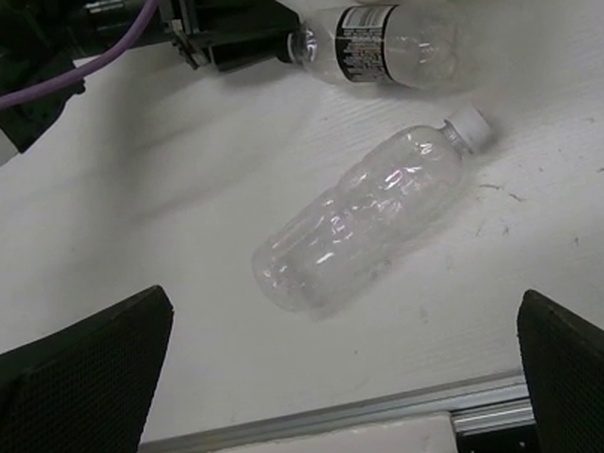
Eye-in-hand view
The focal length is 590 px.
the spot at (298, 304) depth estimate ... 20.2 inches.
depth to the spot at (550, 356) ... 4.5 inches.
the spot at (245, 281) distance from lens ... 21.1 inches.
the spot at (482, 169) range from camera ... 17.4 inches.
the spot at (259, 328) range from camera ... 20.9 inches.
